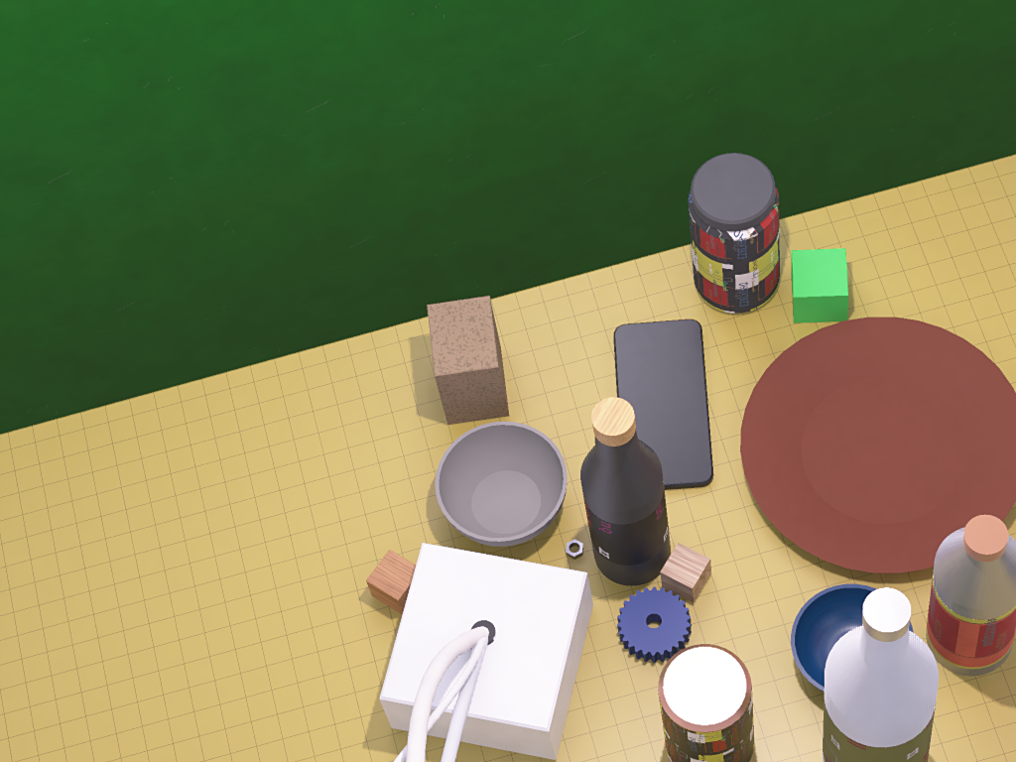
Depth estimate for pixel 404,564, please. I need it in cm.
192 cm

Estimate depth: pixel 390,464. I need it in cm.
199 cm

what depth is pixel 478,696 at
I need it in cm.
182 cm

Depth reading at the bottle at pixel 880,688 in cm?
163 cm

